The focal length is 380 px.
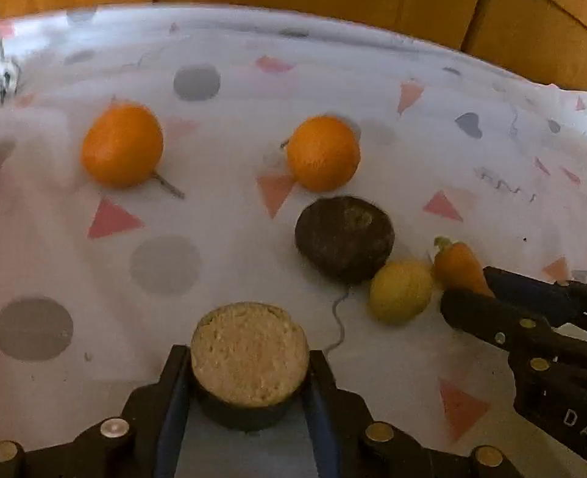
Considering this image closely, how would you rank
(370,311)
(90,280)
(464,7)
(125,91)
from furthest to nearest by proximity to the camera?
(464,7)
(125,91)
(370,311)
(90,280)

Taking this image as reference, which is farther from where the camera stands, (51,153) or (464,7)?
(464,7)

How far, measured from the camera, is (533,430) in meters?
0.124

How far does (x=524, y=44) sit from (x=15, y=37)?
0.630 meters

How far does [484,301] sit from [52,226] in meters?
0.187

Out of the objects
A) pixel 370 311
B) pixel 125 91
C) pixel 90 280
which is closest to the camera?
pixel 90 280

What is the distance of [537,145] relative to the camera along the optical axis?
0.322m

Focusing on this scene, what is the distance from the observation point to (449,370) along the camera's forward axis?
13.7 cm

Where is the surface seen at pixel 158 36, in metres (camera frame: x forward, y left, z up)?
(0.295, 0.119, 0.189)

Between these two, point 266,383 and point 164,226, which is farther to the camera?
point 164,226

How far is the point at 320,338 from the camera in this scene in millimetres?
135

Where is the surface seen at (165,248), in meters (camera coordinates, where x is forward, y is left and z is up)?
(0.146, 0.052, -0.004)

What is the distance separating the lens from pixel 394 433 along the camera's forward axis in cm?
7.5

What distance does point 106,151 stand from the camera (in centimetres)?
14.6

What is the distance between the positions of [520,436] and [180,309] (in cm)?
15.0

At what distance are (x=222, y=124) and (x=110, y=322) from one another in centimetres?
14.0

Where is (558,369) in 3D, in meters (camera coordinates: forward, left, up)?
(0.092, -0.086, -0.039)

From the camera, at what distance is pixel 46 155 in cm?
16.2

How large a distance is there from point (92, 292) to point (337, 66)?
28.3 centimetres

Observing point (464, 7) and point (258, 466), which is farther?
point (464, 7)

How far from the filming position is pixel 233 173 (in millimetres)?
189

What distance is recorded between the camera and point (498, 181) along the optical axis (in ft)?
0.832

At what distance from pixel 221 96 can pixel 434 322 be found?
18.4 centimetres
